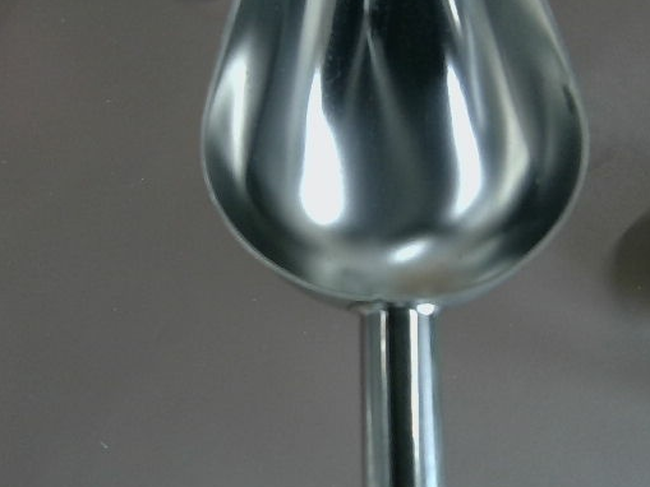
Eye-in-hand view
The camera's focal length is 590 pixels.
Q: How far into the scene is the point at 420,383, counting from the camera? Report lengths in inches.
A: 3.9 in
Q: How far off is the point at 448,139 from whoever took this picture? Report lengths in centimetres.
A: 11.8 cm
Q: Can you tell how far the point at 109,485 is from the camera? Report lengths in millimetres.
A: 408 mm
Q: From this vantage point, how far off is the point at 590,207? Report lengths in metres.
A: 0.444 m
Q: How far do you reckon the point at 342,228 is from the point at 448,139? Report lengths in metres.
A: 0.028 m
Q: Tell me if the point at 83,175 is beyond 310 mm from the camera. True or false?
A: True
